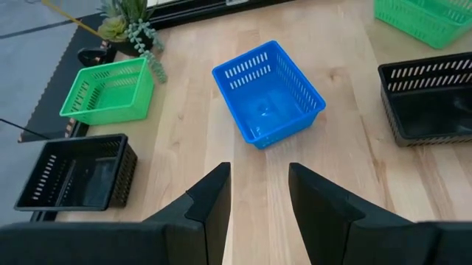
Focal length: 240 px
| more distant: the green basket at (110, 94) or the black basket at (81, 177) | the green basket |
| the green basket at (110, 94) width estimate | 15.3cm |
